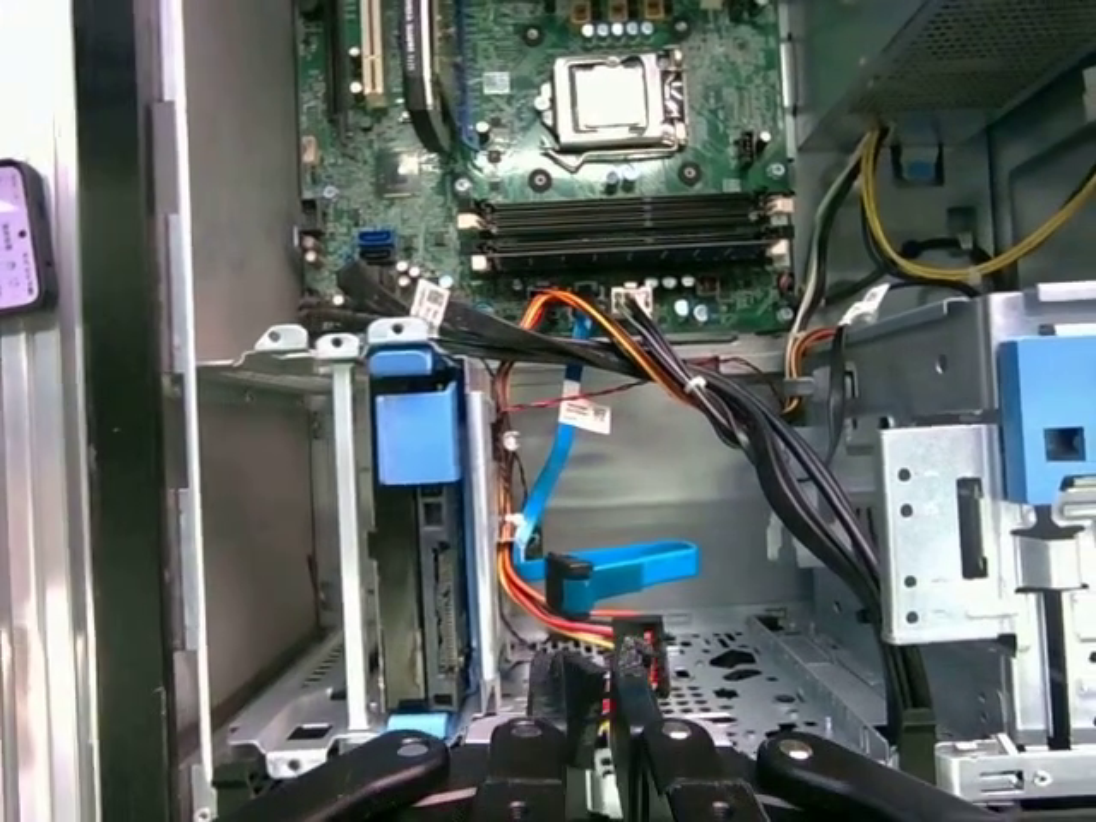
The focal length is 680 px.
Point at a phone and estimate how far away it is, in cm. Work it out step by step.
Position in the image: (28, 278)
Opposite edges: (27, 166), (27, 310)
Size in pixels = 310 - 166 = 144 px
True size ≈ 7.4 cm
Depth = focal length * true size / size in pixels = 680 * 7.4 / 144 = 34.9 cm
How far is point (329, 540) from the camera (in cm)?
34.7
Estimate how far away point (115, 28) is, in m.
0.180
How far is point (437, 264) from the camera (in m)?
0.335
